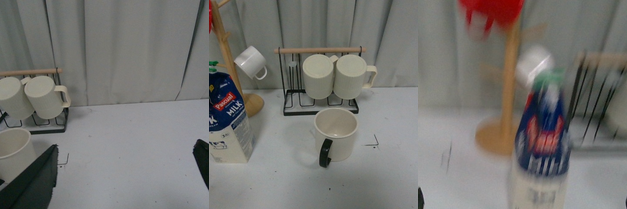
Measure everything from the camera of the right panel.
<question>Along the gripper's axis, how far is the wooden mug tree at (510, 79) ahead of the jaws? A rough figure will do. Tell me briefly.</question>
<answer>That'd be 0.34 m.</answer>
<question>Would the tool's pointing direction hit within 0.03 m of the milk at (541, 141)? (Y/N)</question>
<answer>N</answer>
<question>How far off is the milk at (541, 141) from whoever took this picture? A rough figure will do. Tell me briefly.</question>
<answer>0.25 m from the camera.</answer>
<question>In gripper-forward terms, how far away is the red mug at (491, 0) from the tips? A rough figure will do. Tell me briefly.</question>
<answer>Roughly 0.28 m.</answer>
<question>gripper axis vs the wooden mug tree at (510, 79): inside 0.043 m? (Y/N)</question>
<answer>N</answer>
